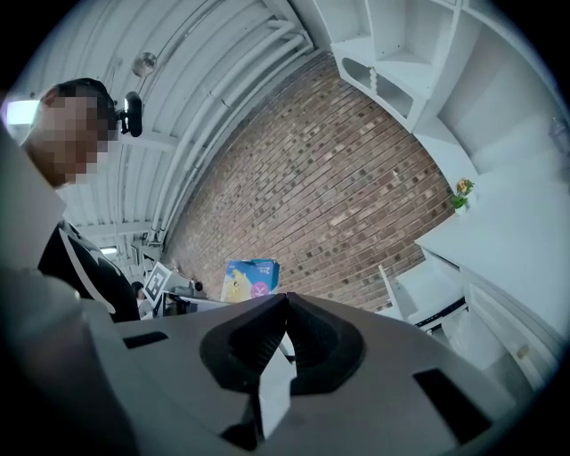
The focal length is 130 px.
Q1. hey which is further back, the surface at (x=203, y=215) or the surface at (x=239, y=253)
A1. surface at (x=203, y=215)

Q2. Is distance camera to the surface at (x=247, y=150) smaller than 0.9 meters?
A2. No

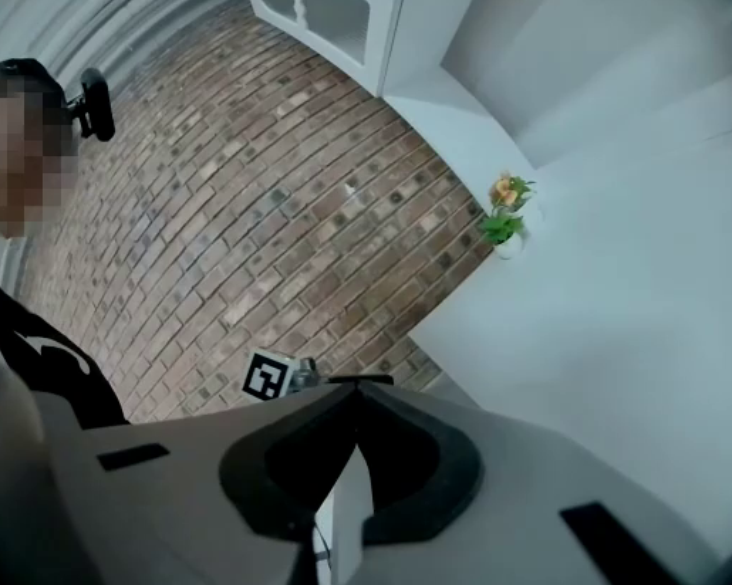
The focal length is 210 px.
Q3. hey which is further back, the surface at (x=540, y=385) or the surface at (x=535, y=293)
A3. surface at (x=535, y=293)

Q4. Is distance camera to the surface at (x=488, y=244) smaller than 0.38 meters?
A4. No

